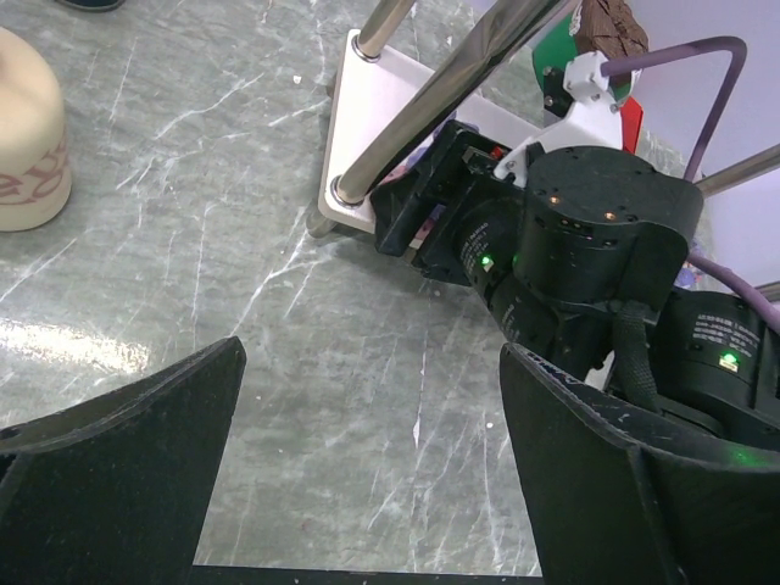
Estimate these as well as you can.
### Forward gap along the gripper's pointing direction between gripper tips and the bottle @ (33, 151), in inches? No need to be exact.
The bottle @ (33, 151): 5 inches.

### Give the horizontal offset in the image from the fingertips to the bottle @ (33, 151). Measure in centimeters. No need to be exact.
That's 18 centimeters left.

